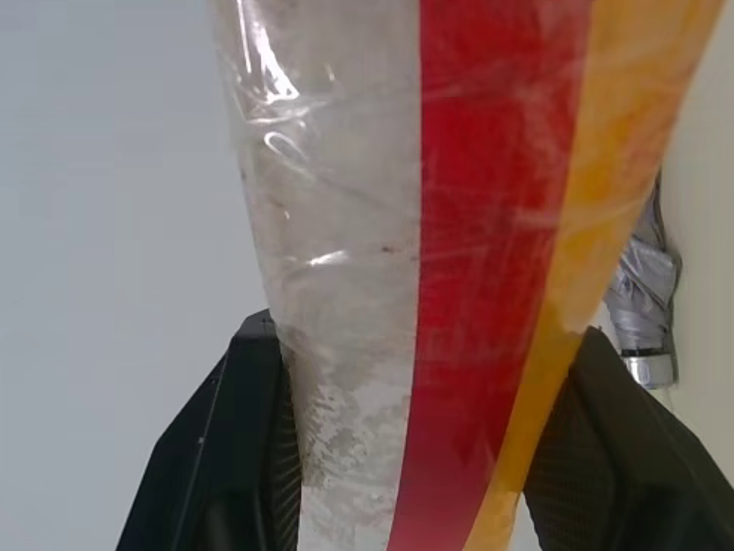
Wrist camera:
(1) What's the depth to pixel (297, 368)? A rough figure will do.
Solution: Around 7cm.
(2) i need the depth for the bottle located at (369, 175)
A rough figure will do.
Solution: Around 6cm.
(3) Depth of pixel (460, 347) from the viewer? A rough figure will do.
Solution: Around 7cm.
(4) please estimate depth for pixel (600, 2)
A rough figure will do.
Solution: Around 6cm.
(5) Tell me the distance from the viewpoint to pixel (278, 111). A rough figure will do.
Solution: Around 6cm.
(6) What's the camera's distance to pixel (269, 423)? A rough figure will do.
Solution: Around 6cm.
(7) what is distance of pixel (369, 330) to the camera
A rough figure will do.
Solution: Around 7cm.
